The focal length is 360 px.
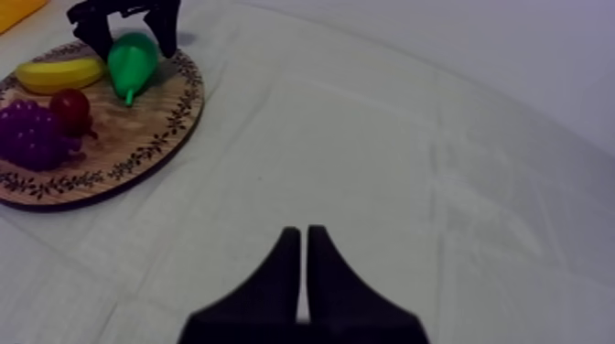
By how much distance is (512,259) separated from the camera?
0.34 m

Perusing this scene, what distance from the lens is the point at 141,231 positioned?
0.903ft

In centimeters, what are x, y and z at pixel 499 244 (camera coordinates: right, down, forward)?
(19.9, 7.8, 34.9)

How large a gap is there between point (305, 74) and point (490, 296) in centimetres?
36.4

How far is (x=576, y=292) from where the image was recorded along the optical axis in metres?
0.33

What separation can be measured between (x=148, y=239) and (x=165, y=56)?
25.5 cm

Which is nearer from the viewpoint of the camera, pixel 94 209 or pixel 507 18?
pixel 94 209

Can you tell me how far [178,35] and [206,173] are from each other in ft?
0.99

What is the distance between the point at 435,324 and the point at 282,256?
23.4 centimetres

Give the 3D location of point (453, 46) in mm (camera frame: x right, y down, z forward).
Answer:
(242, -227, 573)

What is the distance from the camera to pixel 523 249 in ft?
1.15

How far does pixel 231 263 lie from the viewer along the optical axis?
0.28 metres

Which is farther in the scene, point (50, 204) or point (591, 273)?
point (591, 273)

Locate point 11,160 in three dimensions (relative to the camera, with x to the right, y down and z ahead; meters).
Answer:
(-0.313, -0.013, 0.264)

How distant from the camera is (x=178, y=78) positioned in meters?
0.41

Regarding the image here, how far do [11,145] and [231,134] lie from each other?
0.24m

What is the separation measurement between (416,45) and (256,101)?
33.4cm

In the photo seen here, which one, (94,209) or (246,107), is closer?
(94,209)

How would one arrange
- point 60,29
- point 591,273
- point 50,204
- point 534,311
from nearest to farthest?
1. point 50,204
2. point 534,311
3. point 591,273
4. point 60,29

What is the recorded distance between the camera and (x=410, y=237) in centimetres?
33.3

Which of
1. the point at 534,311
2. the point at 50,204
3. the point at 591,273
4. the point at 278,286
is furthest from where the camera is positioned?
the point at 591,273

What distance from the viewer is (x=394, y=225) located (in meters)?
0.34

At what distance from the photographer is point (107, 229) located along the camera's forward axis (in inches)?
10.51
